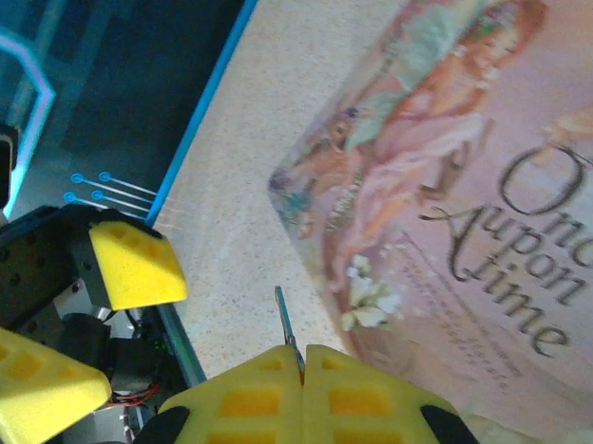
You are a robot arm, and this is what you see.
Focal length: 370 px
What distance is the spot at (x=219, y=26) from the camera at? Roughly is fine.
The depth is 66 centimetres.
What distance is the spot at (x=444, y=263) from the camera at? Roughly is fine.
The depth is 15 centimetres.
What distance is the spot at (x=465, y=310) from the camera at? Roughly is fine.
The depth is 14 centimetres.
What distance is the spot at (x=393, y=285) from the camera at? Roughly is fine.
The depth is 17 centimetres.
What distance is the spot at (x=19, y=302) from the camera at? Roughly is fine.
The depth is 19 centimetres.
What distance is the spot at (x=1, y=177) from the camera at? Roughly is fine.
The depth is 17 centimetres.
